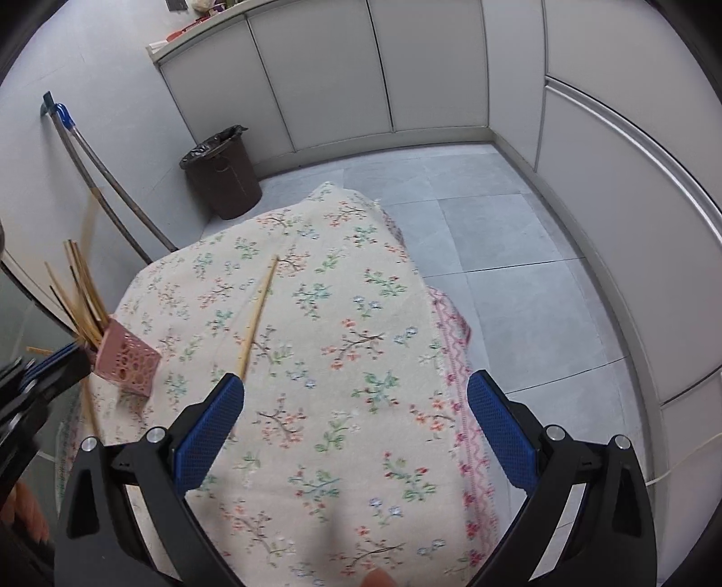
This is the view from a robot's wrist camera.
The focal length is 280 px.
**Question:** Distance of the spot at pixel (403, 414) from the lens? Round it.
**Answer:** About 9 inches

**Question:** Can you measure the spot at pixel (412, 79) to the spot at pixel (474, 435)? Round it.
**Answer:** About 42 inches

**Question:** Give me the depth of the spot at pixel (155, 233). Round it.
**Answer:** About 22 inches

**Question:** Is the spot at pixel (502, 482) nearer the camera than the spot at pixel (412, 79), or is it the reverse?
**Answer:** The spot at pixel (502, 482)

**Question:** Tell me the distance from the viewpoint to the spot at pixel (277, 501). Round it.
**Answer:** About 8 inches

